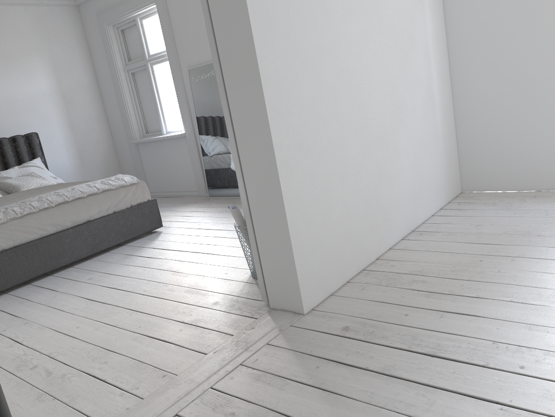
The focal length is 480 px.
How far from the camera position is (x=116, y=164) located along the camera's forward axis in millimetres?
7111

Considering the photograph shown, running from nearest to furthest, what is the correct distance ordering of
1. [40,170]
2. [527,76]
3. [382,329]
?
1. [382,329]
2. [527,76]
3. [40,170]

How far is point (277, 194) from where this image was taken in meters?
2.25

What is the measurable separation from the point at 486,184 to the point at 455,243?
1.22 metres

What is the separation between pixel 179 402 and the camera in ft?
6.05

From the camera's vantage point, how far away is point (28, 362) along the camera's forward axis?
7.91ft

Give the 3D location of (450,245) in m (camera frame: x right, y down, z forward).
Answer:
(1.05, 0.23, 2.90)

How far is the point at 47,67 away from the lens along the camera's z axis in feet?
20.8

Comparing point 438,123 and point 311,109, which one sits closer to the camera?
point 311,109

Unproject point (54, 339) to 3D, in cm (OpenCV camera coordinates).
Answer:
(-122, 73, 263)

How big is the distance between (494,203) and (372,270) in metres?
1.38

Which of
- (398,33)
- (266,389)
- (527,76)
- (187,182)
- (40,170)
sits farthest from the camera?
(187,182)

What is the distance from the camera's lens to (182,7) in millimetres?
5430

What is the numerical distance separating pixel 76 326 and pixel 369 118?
209cm

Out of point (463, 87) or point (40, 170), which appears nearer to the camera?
point (463, 87)

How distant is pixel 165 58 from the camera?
597 centimetres

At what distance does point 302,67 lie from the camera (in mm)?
2347

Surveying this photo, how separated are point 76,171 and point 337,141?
16.8 feet

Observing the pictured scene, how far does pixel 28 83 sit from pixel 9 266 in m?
3.45

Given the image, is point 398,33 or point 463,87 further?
point 463,87

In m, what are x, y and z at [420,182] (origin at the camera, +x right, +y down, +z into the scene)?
(1.01, -0.17, 3.40)

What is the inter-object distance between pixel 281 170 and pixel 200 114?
12.0 ft

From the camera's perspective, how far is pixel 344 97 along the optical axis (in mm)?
2637
